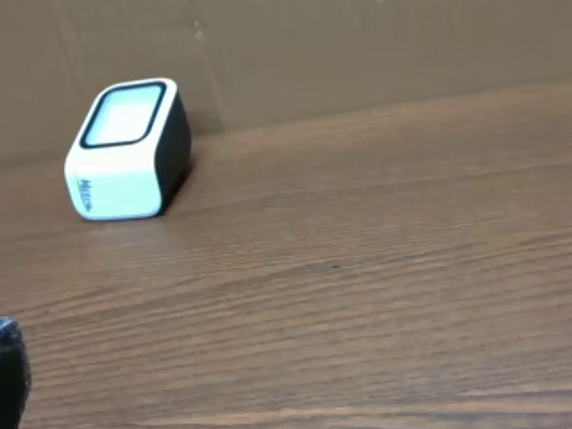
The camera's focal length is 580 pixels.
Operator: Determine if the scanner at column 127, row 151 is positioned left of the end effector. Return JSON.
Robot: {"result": true}
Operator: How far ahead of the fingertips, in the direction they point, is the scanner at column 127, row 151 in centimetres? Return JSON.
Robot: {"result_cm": 38.1}
